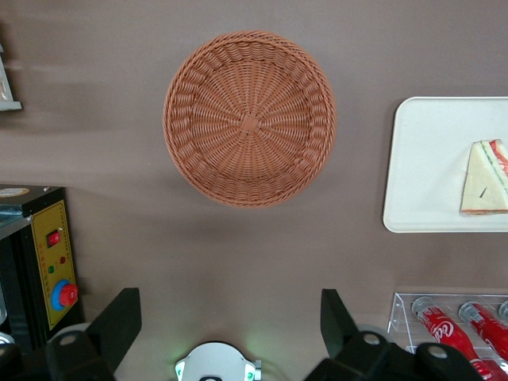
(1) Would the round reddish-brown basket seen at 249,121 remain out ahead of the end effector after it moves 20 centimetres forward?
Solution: yes
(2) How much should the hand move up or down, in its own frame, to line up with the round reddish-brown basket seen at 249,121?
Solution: 11.8 centimetres up
